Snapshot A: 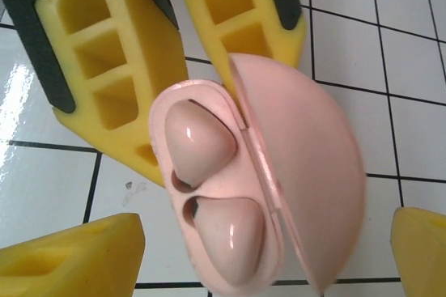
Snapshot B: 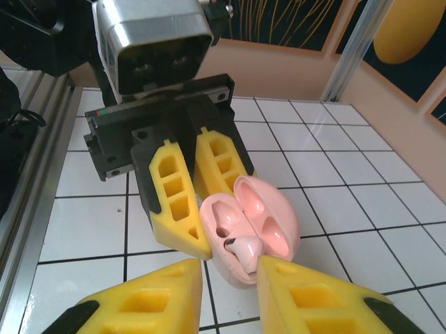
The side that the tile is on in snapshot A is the right.
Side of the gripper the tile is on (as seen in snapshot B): left
